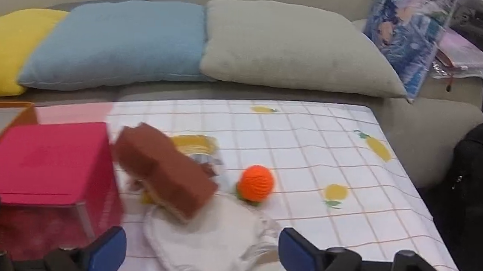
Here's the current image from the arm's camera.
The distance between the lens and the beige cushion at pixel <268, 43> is 61.3cm.
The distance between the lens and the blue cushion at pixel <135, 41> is 63.5cm.
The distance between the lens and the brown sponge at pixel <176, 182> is 31.9cm.
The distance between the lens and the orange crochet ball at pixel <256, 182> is 36.3cm.
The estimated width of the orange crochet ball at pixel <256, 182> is 4.0cm.
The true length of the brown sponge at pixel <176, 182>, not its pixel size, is 11.4cm.
